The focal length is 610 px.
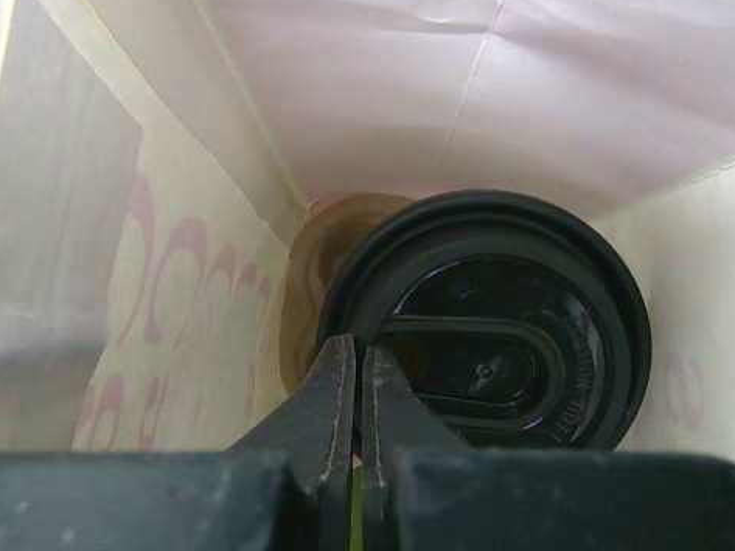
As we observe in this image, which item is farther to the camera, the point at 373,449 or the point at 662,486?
the point at 373,449

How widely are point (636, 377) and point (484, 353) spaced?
0.128ft

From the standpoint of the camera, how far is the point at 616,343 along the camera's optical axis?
148mm

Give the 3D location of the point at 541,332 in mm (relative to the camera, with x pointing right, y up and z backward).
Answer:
(42, -14, -148)

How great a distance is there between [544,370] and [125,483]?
13.1 centimetres

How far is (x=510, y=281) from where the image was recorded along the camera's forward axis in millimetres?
152

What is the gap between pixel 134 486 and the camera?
0.109 feet

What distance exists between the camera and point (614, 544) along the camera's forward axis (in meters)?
0.03

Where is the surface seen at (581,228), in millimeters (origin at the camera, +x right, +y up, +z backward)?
(54, 12, -153)

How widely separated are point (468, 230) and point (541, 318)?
2.9 cm

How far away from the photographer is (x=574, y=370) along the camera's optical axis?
0.495ft

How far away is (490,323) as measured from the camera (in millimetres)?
149

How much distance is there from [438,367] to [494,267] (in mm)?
29

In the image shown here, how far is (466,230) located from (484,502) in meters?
0.12

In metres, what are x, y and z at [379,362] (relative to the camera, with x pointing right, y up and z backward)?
(0.002, -0.017, -0.119)

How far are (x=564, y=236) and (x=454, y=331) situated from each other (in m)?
0.04

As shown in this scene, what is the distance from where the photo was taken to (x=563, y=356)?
15.1cm

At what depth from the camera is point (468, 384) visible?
15.5cm

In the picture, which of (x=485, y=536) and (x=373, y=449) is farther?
(x=373, y=449)

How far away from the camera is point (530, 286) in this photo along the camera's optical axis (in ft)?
0.50
